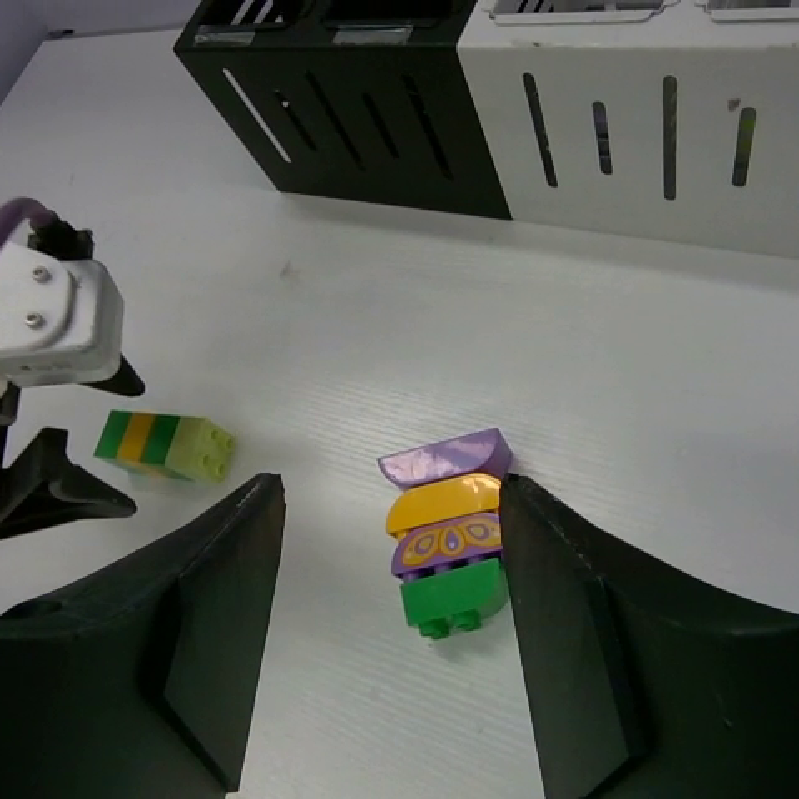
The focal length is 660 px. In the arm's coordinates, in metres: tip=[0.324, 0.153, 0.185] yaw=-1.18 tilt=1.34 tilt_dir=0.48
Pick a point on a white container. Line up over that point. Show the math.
White container: at (739, 125)
Going straight down, the gripper lands at: (532, 612)
Offset right in the picture: about 0.119 m
Offset up in the picture: about 0.176 m
Picture right, in the arm's axes = (cos(yaw), sin(yaw)) = (cos(-1.18), sin(-1.18)) = (0.381, -0.925)
Picture up, in the arm's axes = (-sin(yaw), cos(yaw)) = (0.925, 0.381)
Move = offset right * picture right + offset up * picture up = 0.119 * (0.381, -0.925) + 0.176 * (0.925, 0.381) = (0.208, -0.043) m
Goal = tip + move = (0.324, 0.153) + (0.208, -0.043) = (0.532, 0.110) m
Distance to move = sqrt(0.208^2 + (-0.043)^2) = 0.212 m
Lined up before moving (within 0.02 m)? 0.212 >= 0.02, so no
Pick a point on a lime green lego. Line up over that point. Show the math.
Lime green lego: at (458, 598)
Going straight down, the gripper lands at: (532, 612)
Offset right in the picture: about -0.027 m
Offset up in the picture: about 0.003 m
Picture right, in the arm's axes = (cos(yaw), sin(yaw)) = (cos(-1.18), sin(-1.18)) = (0.381, -0.925)
Picture up, in the arm's axes = (-sin(yaw), cos(yaw)) = (0.925, 0.381)
Move = offset right * picture right + offset up * picture up = -0.027 * (0.381, -0.925) + 0.003 * (0.925, 0.381) = (-0.008, 0.026) m
Goal = tip + move = (0.324, 0.153) + (-0.008, 0.026) = (0.316, 0.179) m
Distance to move = sqrt((-0.008)^2 + 0.026^2) = 0.027 m
Lined up before moving (within 0.02 m)? 0.027 >= 0.02, so no
